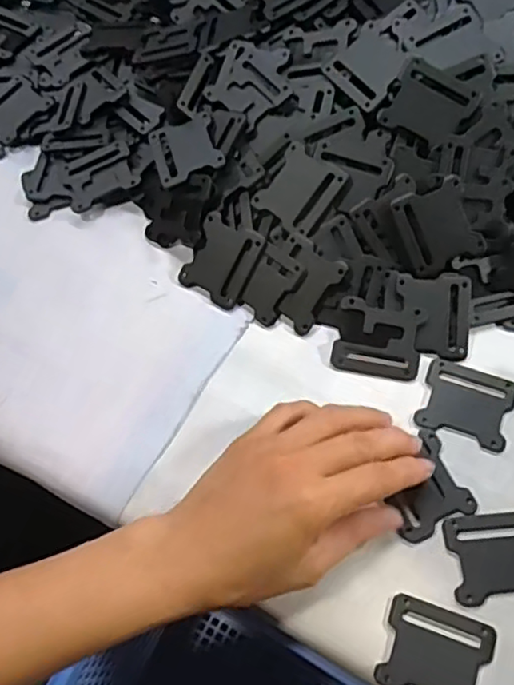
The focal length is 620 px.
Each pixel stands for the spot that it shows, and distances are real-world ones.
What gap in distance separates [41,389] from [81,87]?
0.774 ft

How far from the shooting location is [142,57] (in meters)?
0.464

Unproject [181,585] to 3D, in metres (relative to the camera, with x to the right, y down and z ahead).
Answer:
(-0.034, 0.109, 0.276)

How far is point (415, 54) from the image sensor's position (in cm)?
38.6

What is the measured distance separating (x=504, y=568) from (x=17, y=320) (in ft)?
1.060

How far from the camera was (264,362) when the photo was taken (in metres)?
0.372

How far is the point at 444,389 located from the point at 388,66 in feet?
0.668

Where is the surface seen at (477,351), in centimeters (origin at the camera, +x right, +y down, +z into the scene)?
(13.1, 0.5, 36.4)

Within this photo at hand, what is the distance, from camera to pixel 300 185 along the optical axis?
0.386 metres

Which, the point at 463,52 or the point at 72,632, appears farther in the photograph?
the point at 463,52

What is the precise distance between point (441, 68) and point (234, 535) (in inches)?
11.77

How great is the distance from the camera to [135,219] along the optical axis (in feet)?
1.400

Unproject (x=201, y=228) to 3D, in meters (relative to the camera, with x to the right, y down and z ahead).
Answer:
(-0.035, -0.072, 0.392)

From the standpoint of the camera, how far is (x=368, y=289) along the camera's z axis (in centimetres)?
37.1

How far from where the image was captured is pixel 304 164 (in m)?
0.386

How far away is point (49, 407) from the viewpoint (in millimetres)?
373

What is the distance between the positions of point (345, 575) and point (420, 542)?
4.3 centimetres

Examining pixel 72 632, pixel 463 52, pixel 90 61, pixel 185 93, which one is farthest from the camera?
pixel 90 61

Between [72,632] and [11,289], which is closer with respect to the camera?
[72,632]

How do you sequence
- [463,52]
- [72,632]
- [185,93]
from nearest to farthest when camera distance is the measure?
[72,632] < [463,52] < [185,93]

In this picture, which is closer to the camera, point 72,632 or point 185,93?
point 72,632

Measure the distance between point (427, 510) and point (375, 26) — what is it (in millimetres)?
301

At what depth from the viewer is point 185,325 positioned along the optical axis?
38.8 centimetres
